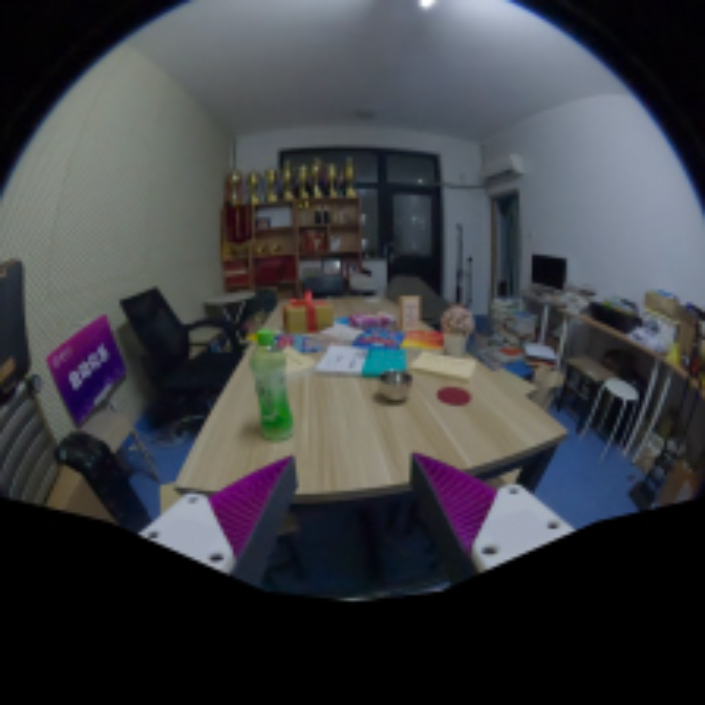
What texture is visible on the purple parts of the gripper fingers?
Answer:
Parallel ridges
Estimate how far from the lens the point at pixel (391, 382) is. [m] Roughly is fine.
Answer:
Judging by eye, the point at pixel (391, 382) is 0.7 m from the camera.
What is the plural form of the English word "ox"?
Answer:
Oxen
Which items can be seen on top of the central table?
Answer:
The table holds a green bottle, a metal bowl, a box with a red ribbon, a round red disc, and several papers and booklets.
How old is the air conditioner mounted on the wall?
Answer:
The age of the air conditioner cannot be determined from the photo.
